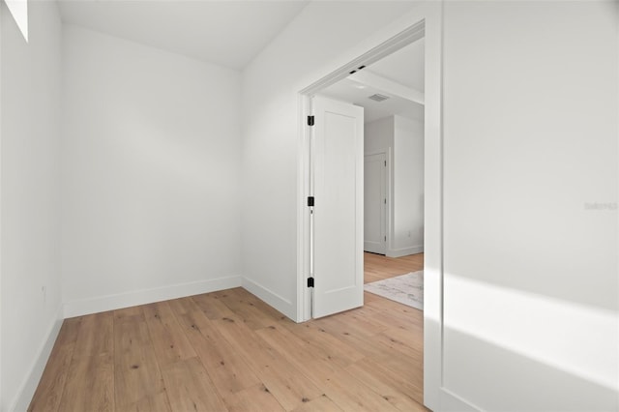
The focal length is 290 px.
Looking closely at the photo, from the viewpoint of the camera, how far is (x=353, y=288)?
3.05 metres

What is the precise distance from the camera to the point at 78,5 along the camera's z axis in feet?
8.23

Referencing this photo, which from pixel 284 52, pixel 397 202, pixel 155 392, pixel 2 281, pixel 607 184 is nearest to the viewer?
pixel 607 184

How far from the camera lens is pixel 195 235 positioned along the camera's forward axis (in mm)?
3471

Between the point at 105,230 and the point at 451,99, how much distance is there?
326 centimetres

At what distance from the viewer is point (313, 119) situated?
8.95 ft

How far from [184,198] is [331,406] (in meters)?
2.68

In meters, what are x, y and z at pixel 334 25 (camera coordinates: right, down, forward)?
(0.19, -1.37, 2.21)

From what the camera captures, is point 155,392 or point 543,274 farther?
point 155,392

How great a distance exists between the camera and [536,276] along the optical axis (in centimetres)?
117

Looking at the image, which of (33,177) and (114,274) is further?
(114,274)

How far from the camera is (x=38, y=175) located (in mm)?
1946

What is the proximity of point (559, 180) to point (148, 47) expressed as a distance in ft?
12.4

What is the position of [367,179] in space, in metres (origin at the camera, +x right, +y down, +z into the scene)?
(1.29, -0.59, 6.52)

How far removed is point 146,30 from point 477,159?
3209mm

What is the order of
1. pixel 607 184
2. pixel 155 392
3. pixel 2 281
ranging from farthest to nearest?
pixel 155 392
pixel 2 281
pixel 607 184

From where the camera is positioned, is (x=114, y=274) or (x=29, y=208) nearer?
(x=29, y=208)

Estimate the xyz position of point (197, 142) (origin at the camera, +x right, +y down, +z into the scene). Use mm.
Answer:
(-1335, -757, 3486)

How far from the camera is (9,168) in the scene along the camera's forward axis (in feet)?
4.61

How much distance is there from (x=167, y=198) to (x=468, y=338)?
3.13m

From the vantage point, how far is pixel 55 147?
2512 millimetres

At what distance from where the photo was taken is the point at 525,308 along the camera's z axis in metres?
1.20

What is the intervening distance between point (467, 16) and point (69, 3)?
3114mm
